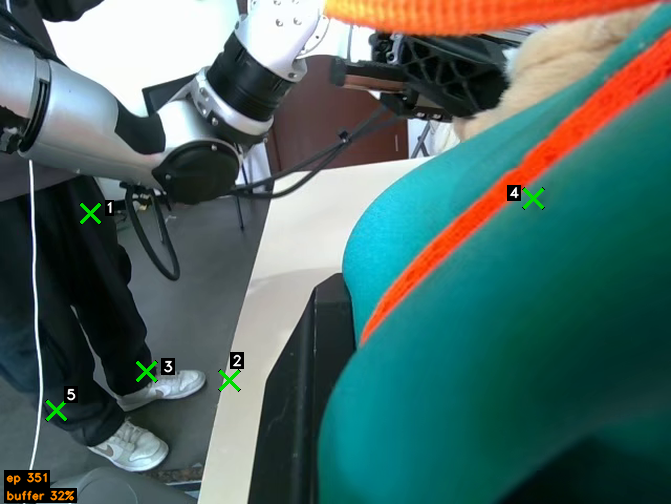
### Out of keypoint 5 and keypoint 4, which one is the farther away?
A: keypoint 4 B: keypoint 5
B

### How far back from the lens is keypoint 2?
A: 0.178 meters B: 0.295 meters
B

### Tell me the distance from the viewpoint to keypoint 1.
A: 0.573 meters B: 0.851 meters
B

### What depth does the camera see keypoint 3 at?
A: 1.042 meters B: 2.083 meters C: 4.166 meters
A

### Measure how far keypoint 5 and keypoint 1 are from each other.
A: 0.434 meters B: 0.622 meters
A

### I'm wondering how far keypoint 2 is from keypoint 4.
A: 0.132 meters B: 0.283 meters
B

